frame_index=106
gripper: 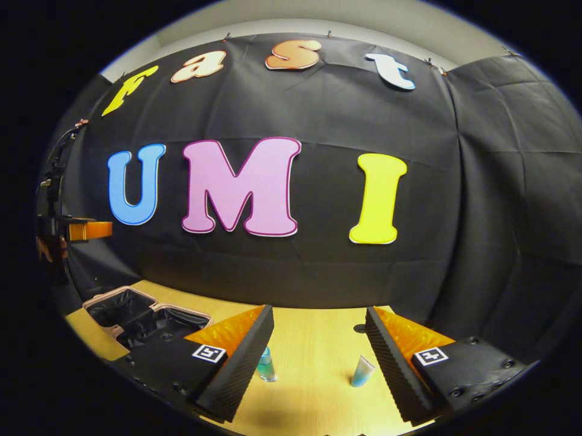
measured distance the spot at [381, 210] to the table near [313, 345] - 500 millimetres.
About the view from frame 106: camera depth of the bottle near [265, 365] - 261 millimetres.
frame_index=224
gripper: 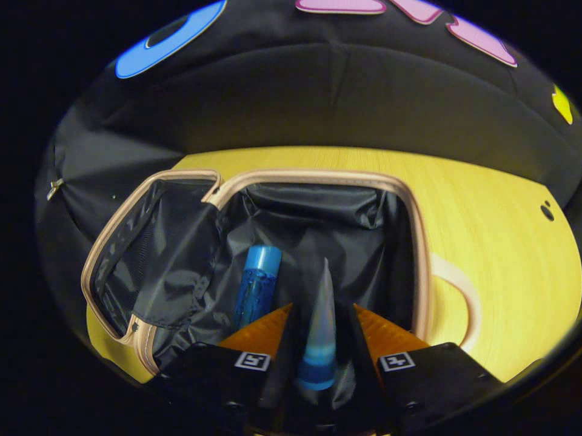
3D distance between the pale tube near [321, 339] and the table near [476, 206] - 352 millimetres.
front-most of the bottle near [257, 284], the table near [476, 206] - The bottle.
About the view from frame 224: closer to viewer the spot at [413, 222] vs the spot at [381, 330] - The spot at [381, 330].
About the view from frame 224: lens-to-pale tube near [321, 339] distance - 103 millimetres.
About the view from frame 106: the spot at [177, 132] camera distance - 506 millimetres.
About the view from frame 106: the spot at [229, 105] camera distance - 500 millimetres.
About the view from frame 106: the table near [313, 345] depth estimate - 436 millimetres.
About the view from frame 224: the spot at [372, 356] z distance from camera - 63 millimetres.
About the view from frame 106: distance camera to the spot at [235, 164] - 521 millimetres.
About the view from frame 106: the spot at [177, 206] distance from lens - 547 millimetres.
